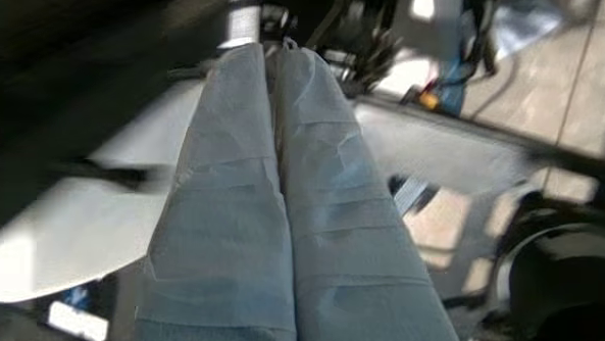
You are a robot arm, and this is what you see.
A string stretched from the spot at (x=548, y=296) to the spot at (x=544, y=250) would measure 35 millimetres.
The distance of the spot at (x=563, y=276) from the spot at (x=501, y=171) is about 84 millimetres.
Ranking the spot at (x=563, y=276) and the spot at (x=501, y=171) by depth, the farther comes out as the spot at (x=501, y=171).
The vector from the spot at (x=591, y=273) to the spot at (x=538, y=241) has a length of 39 millimetres.
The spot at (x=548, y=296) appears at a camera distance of 369 millimetres.
